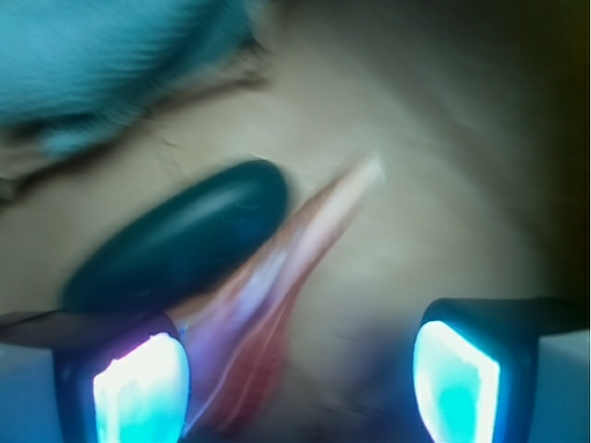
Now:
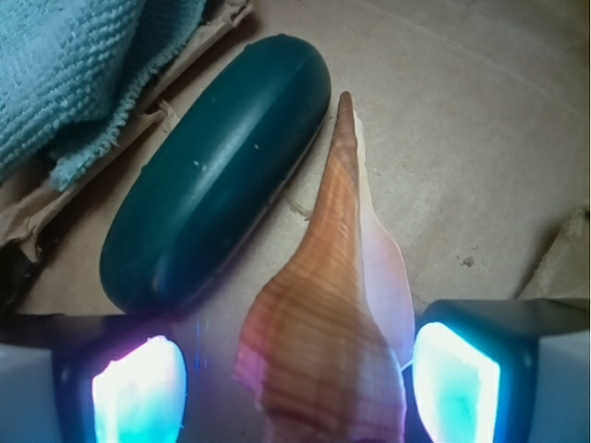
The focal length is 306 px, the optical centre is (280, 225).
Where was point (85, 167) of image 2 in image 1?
[78, 146]
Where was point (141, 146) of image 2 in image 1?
[132, 142]
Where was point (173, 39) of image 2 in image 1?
[193, 74]
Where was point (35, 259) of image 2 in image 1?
[6, 199]
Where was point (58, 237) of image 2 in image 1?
[32, 186]
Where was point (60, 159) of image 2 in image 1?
[60, 135]
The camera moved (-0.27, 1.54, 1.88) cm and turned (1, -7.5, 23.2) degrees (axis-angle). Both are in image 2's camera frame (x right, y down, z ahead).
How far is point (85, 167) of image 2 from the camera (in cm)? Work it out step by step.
In image 1: (78, 146)
Lens distortion: too large to triangulate
Estimated depth ≈ 6.8 cm
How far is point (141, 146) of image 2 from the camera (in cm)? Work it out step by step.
In image 1: (132, 142)
Lens distortion: small
Without the rotation = (132, 142) rotated by (-1, 7.5, -23.2) degrees = (160, 205)
Parallax in y = 205 - 146 = 59 px
Pixels from centre = 205 - 225 = -20 px
Depth = (focal length * move down - pixels from centre * move ahead) / parallax = (306 * 1.54 - (-20) * 1.88) / 59 = (471.24 - (-37.6)) / 59 = 508.84 / 59 = 8.6 cm
